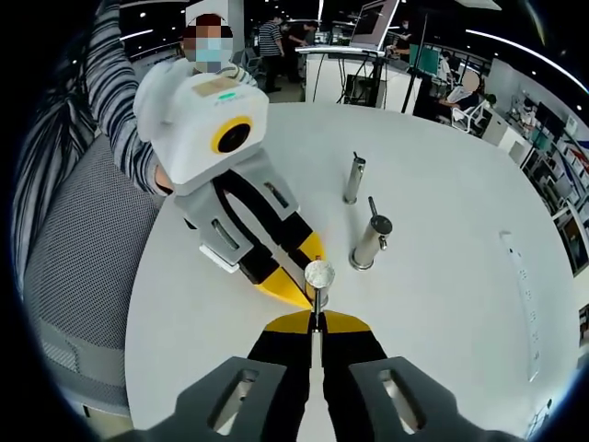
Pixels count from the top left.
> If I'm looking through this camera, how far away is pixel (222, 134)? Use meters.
0.085 m or so.
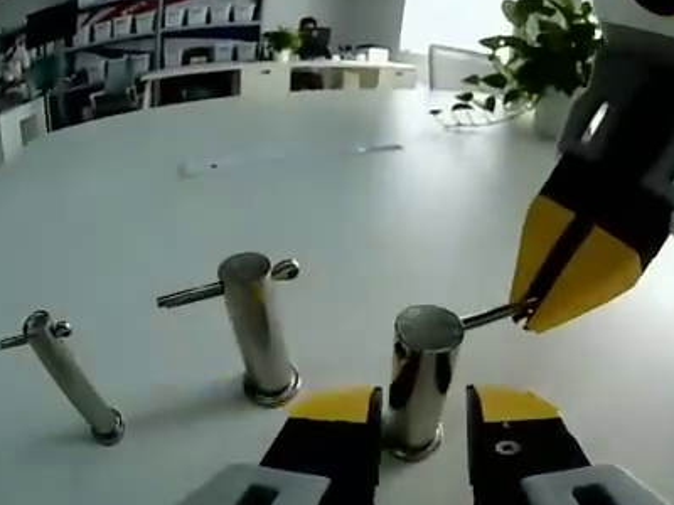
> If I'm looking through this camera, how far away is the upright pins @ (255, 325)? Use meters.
0.124 m or so.
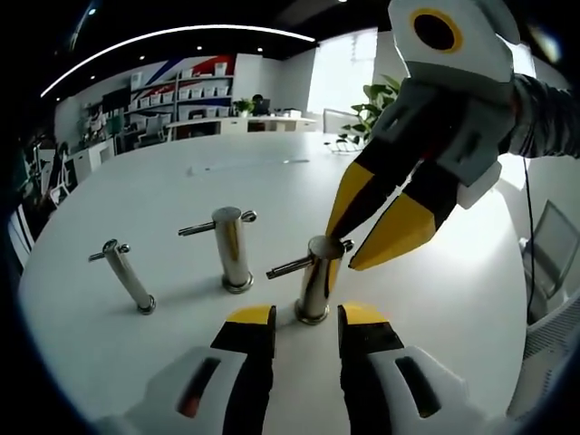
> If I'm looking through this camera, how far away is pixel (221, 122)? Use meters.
2.303 m or so.
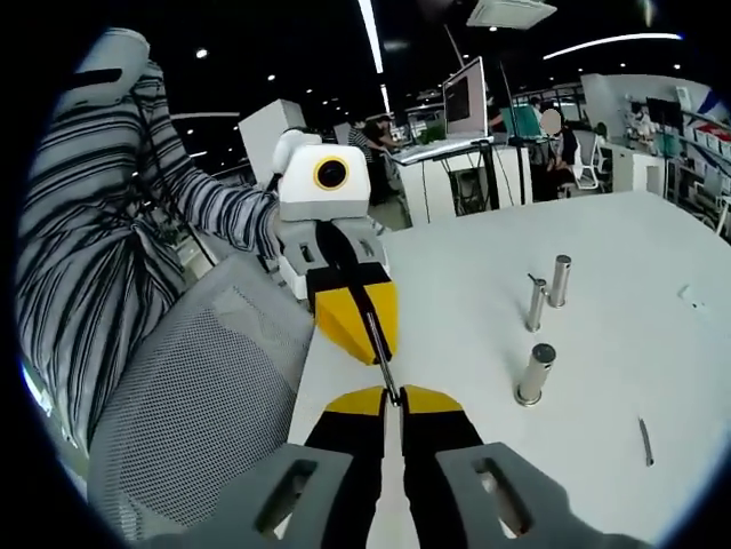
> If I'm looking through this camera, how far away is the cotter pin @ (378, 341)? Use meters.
0.120 m or so.
